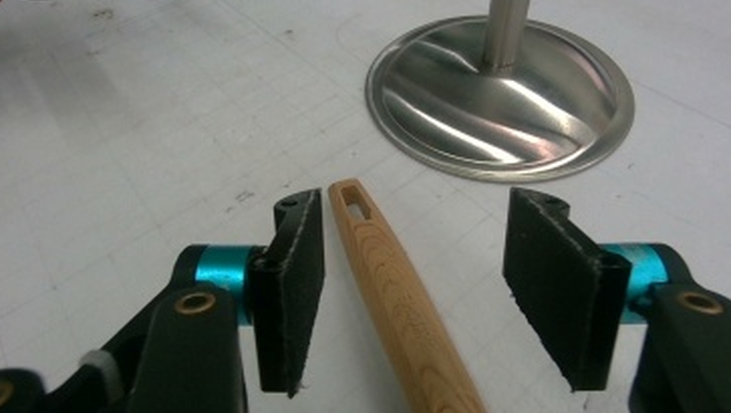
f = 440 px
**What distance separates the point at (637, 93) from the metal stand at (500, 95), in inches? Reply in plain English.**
distance from the point at (637, 93) to the metal stand at (500, 95) is roughly 3.1 in

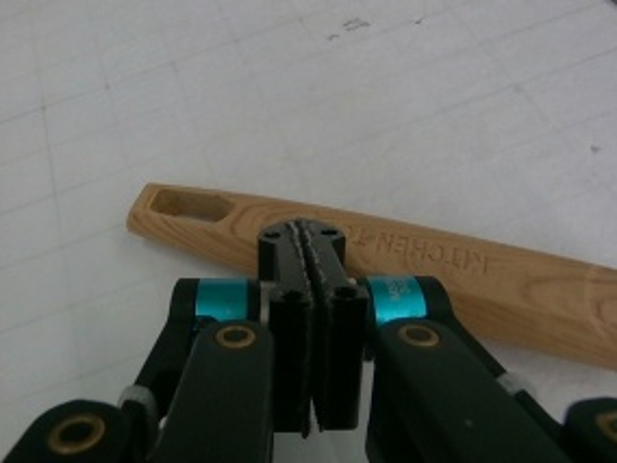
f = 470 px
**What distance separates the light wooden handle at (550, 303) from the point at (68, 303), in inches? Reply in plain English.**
distance from the light wooden handle at (550, 303) to the point at (68, 303) is roughly 4.5 in

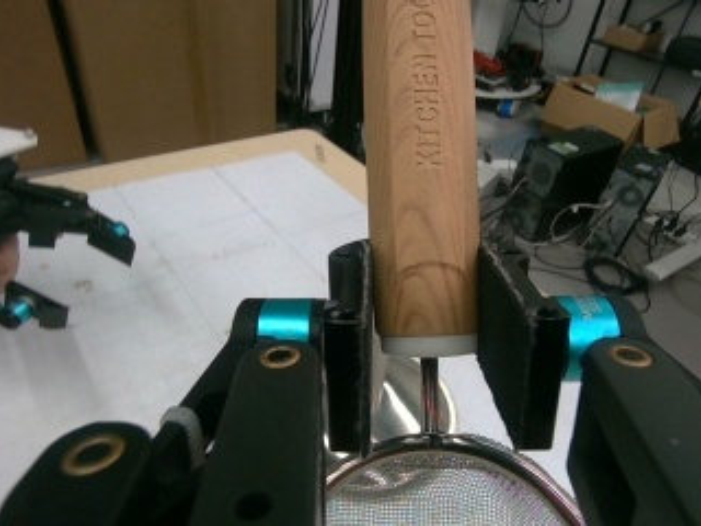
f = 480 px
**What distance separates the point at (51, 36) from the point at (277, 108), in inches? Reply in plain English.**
distance from the point at (51, 36) to the point at (277, 108) is roughly 37.2 in

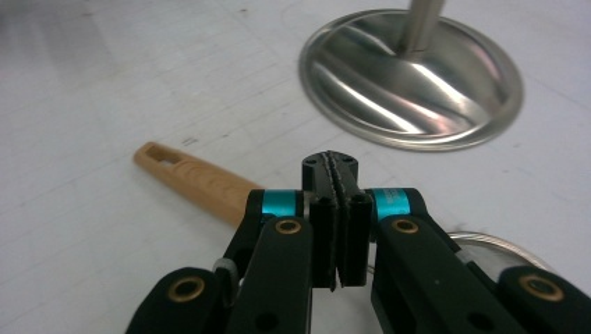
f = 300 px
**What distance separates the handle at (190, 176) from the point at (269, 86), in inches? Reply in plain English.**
distance from the handle at (190, 176) to the point at (269, 86) is roughly 3.4 in

